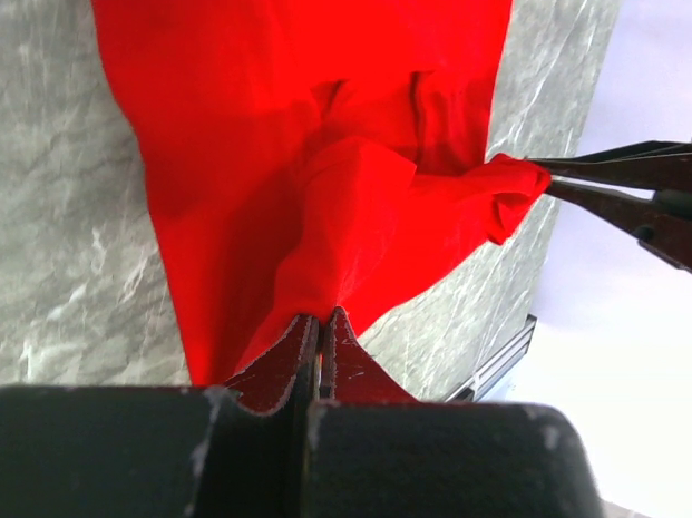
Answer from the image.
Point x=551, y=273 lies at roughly 645 mm from the camera.
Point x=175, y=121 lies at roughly 172 mm from the camera.
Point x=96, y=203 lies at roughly 170 mm from the camera.
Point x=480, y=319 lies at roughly 524 mm from the camera.
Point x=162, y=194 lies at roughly 184 mm from the camera.
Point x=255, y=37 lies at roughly 180 mm from the camera.
